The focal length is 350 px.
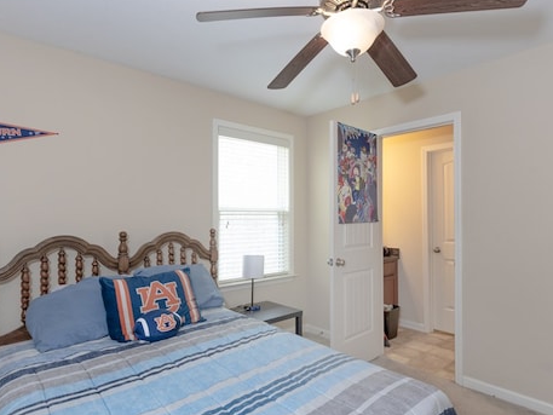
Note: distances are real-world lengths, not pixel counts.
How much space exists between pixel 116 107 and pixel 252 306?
6.64ft

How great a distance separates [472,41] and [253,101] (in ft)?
6.53

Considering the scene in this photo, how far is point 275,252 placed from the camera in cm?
381

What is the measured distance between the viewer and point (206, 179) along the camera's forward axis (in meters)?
3.22

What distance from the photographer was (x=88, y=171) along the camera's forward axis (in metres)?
2.59

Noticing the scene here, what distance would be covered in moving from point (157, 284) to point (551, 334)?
8.79 ft

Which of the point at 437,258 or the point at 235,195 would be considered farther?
the point at 437,258

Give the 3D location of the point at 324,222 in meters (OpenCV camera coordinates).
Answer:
(0.55, 0.16, 3.89)

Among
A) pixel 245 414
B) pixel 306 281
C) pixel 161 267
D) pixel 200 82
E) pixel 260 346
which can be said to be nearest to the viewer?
pixel 245 414

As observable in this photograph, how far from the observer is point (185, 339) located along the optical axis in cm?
200

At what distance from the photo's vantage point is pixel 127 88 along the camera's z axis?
2786 mm

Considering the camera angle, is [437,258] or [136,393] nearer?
[136,393]

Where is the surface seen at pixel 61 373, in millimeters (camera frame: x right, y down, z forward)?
(-975, 752, 1588)

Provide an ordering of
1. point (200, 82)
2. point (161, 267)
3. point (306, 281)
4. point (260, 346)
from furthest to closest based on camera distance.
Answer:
point (306, 281) → point (200, 82) → point (161, 267) → point (260, 346)

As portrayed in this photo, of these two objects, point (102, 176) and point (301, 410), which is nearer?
point (301, 410)

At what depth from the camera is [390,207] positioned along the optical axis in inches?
175

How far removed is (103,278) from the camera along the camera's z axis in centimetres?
214

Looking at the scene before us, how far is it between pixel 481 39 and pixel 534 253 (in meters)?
1.54

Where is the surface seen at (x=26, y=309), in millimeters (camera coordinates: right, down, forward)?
(-1594, 649, 2245)

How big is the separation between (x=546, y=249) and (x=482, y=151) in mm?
847

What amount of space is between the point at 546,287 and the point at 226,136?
9.44 feet

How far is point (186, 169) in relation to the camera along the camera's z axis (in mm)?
3098

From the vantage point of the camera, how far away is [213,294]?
2.64 meters
